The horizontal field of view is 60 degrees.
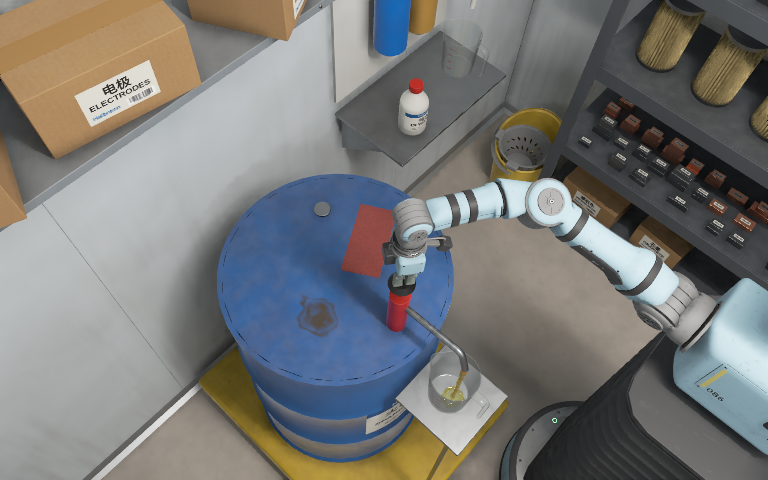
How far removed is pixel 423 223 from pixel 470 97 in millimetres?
1040

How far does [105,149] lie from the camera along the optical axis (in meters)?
1.041

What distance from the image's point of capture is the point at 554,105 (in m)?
2.985

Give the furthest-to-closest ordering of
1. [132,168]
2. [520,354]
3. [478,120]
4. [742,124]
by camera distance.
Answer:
[478,120] → [520,354] → [742,124] → [132,168]

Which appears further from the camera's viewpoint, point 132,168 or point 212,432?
point 212,432

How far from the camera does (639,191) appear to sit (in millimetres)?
2346

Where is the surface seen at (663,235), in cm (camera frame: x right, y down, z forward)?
(108.9, -1.8, 258.9)

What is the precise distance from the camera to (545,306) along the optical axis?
8.915ft

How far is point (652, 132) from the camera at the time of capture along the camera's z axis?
2.403 meters

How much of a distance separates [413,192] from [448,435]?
1.520 meters

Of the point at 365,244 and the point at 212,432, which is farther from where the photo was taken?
the point at 212,432

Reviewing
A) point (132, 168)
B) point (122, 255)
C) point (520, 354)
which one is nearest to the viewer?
point (132, 168)

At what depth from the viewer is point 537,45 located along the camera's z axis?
111.14 inches

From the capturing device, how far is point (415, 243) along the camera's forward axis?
3.895ft

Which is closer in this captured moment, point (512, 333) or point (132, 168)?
point (132, 168)

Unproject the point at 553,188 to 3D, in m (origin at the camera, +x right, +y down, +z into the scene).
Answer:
(0.296, -0.090, 1.160)

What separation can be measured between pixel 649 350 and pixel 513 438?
92.8 centimetres

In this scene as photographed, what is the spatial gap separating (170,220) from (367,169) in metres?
0.925

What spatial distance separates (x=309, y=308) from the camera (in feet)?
5.217

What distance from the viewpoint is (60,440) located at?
2002 millimetres

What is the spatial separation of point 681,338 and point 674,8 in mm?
1133

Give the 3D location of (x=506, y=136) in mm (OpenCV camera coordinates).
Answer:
(517, -437, 2807)

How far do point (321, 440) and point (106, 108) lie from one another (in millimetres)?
1298
